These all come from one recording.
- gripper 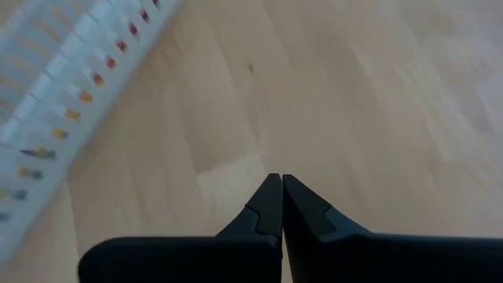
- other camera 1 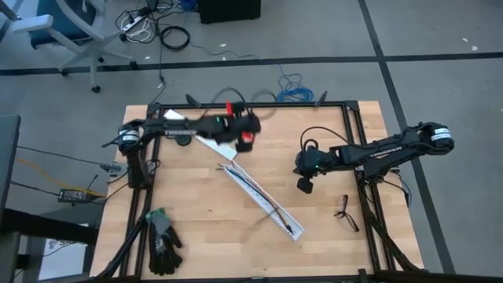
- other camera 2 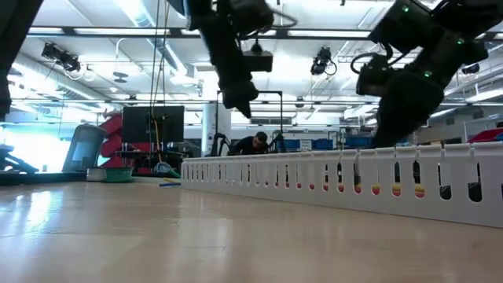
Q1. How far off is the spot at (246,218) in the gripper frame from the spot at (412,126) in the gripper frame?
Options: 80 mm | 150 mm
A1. 150 mm

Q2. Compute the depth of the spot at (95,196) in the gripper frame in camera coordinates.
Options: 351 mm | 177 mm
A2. 177 mm

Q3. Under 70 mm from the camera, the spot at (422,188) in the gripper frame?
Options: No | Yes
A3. No

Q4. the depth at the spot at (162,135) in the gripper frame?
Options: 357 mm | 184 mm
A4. 184 mm

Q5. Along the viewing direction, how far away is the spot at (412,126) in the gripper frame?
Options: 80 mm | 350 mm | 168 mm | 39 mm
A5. 168 mm

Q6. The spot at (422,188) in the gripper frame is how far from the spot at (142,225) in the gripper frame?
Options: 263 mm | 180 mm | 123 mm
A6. 180 mm

